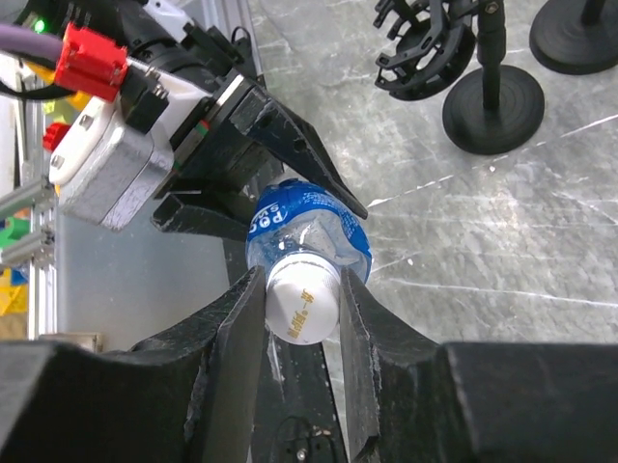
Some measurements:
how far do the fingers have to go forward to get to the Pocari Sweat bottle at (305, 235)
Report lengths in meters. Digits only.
0.026
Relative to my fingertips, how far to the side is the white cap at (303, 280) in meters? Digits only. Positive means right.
0.001
